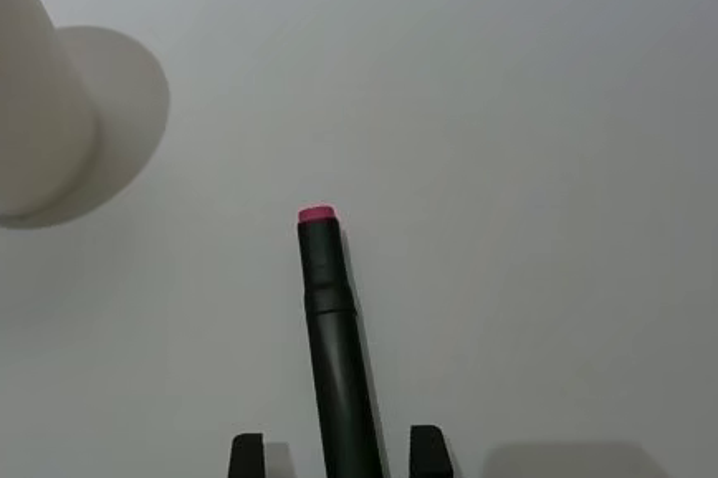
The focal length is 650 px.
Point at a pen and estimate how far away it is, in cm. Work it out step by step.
Position in the image: (341, 381)
Endpoints: (315, 403), (374, 395)
Apparent span = √((374 − 315)² + (403 − 395)²) = 60 px
Physical span ≈ 1.8 cm
Distance = focal length × physical span / apparent span = 650 × 1.8 / 60 = 19.5 cm
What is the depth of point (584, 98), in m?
0.24
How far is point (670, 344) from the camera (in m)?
0.20
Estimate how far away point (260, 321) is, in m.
0.22
